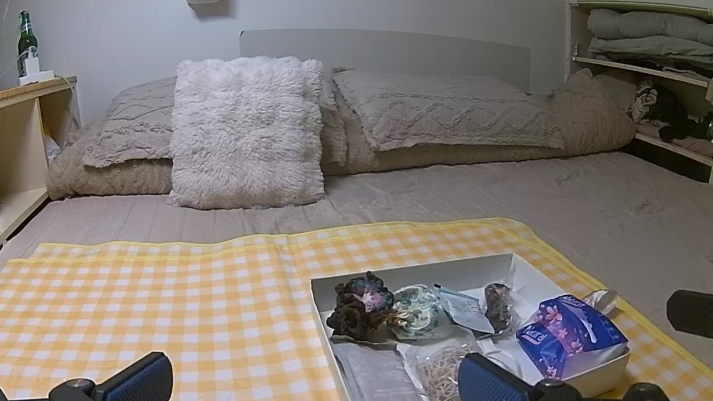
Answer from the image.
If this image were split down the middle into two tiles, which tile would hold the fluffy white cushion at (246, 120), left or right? left
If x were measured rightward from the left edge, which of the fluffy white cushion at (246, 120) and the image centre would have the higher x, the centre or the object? the centre
